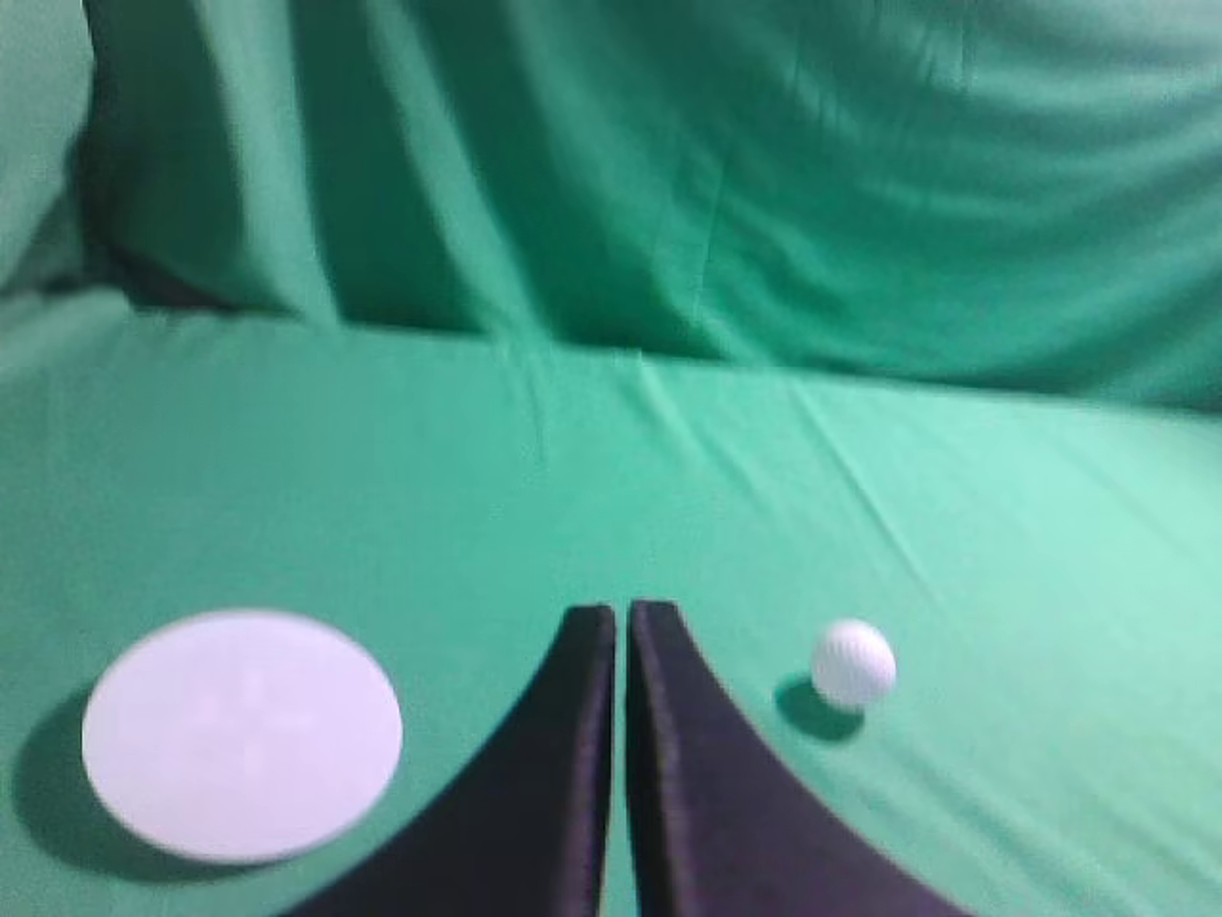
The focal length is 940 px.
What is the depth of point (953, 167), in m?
0.771
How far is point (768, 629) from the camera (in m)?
0.504
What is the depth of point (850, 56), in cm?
70.6
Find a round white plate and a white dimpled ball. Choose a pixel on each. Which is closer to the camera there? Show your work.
Round white plate: pixel (243, 730), depth ~ 37.5 cm
White dimpled ball: pixel (854, 660), depth ~ 43.8 cm
Compare the depths: 37.5 < 43.8
Answer: round white plate
